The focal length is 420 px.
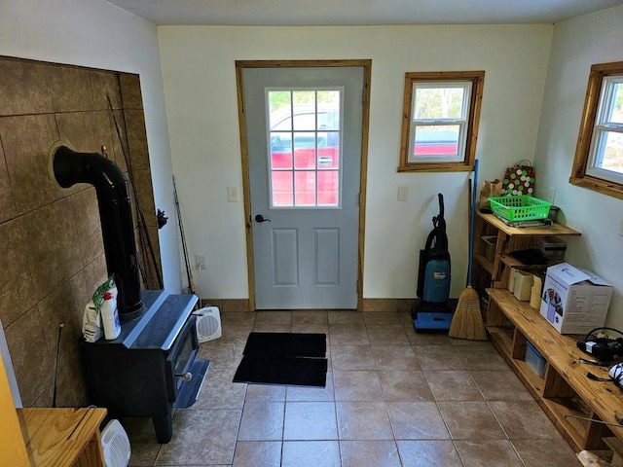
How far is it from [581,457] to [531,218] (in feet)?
5.02

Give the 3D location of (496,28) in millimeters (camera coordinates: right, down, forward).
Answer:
(1363, -1506, 3062)

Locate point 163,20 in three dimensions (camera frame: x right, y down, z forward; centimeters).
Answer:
(-103, -147, 288)

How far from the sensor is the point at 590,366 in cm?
222

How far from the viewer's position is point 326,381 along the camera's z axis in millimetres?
2799

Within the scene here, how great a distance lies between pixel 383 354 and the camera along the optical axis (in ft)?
10.2

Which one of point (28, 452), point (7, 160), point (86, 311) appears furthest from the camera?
point (86, 311)

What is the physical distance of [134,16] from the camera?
105 inches

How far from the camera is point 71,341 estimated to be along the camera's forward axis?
208 cm

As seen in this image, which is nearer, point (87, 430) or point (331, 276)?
point (87, 430)

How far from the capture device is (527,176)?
3.26m

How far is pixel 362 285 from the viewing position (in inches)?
145

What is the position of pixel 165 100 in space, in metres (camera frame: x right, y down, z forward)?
(-1.13, -1.03, 3.23)

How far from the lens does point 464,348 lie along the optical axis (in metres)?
3.17

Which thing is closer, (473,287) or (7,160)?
(7,160)

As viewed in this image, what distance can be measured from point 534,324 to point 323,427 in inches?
58.5

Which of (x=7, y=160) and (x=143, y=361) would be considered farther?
(x=143, y=361)

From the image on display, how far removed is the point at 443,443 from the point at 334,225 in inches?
71.5

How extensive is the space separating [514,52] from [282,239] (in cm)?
230

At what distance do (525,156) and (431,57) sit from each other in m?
1.09

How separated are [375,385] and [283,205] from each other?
1574 mm

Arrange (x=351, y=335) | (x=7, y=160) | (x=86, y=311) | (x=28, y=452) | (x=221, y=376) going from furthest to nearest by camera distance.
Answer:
1. (x=351, y=335)
2. (x=221, y=376)
3. (x=86, y=311)
4. (x=7, y=160)
5. (x=28, y=452)

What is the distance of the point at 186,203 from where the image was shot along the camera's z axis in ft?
11.4
